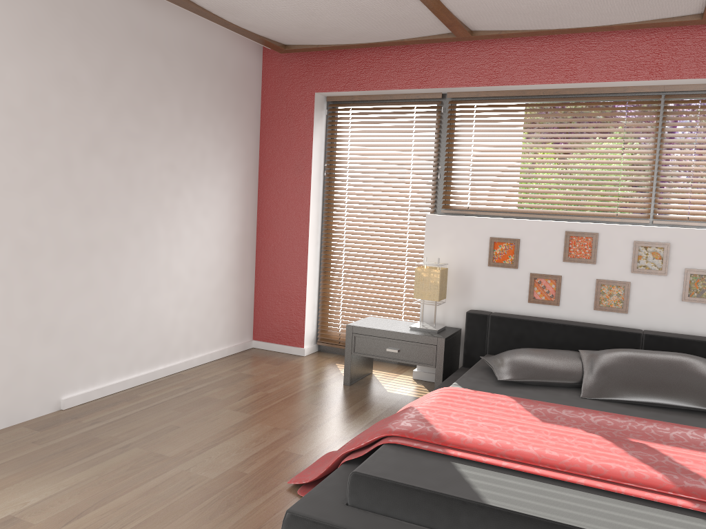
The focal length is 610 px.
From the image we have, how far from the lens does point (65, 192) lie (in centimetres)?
338

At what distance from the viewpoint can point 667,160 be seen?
399 cm

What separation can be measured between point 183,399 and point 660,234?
3.09 metres

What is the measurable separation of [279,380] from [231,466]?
1418 millimetres

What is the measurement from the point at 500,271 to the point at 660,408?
1.41 m

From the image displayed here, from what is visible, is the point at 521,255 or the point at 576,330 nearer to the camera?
the point at 576,330

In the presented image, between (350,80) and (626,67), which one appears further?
(350,80)

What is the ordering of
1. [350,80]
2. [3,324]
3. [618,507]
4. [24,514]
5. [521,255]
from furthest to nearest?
[350,80], [521,255], [3,324], [24,514], [618,507]

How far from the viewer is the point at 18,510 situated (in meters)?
2.36

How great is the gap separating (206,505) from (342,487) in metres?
0.60

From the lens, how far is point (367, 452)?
243 centimetres

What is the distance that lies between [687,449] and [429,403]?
1.06m

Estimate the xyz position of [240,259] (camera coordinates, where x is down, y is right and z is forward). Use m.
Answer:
(-0.04, -0.90, 4.93)

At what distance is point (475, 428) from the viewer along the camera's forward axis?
8.16 feet

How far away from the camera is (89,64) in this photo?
345cm

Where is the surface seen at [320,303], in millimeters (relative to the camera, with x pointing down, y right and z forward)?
(324, -272, 5080)

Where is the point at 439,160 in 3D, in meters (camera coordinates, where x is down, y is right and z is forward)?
(-0.79, 0.65, 4.60)

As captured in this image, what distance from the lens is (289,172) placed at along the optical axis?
16.2ft

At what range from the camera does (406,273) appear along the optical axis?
4.74 m

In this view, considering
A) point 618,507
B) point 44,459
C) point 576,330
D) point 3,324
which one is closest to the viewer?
point 618,507

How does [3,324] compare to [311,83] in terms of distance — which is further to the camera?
[311,83]

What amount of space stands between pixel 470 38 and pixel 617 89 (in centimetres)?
102

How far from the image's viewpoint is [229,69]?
458cm
